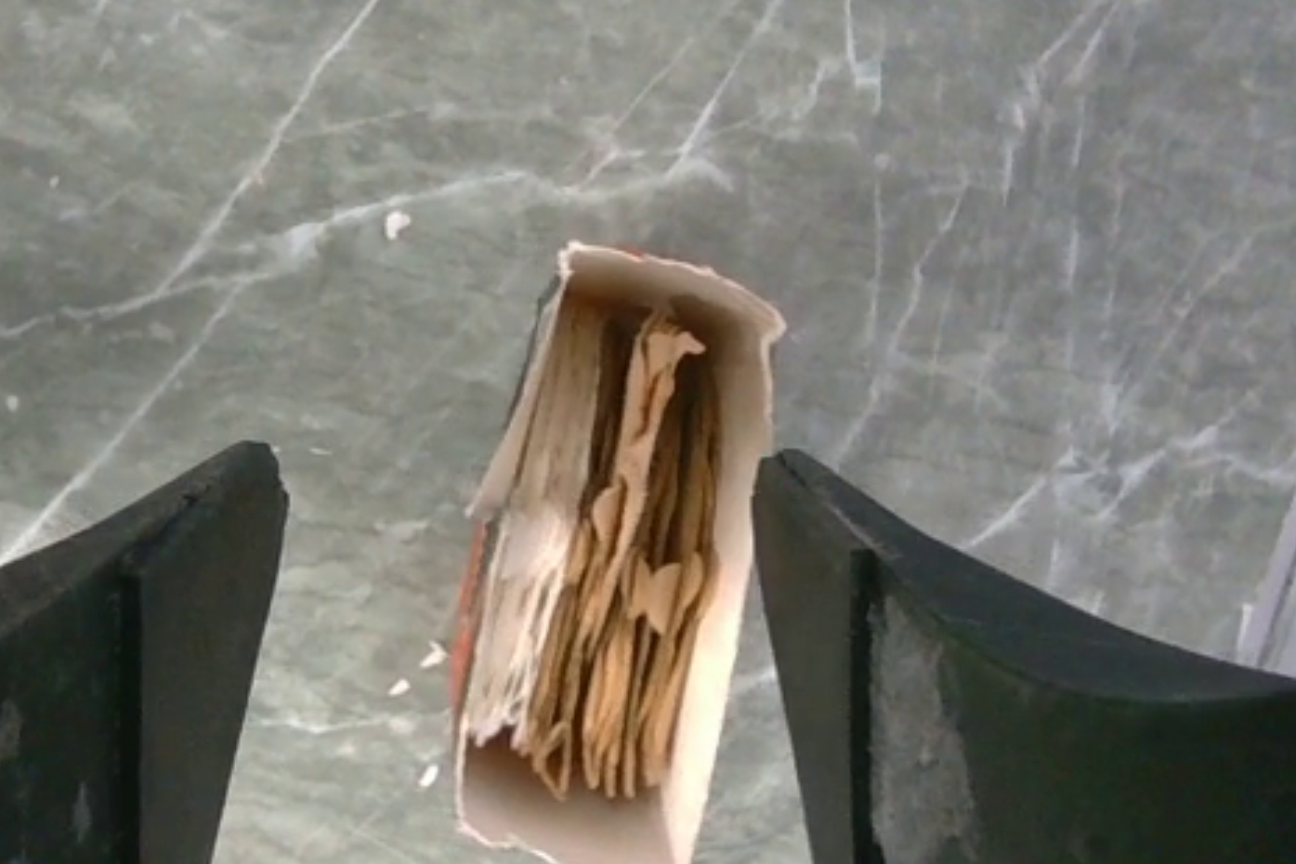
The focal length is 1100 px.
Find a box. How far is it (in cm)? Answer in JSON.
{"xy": [608, 569], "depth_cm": 26.2}
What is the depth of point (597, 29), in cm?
38.3
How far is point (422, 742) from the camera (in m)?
0.372
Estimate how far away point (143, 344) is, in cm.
36.8
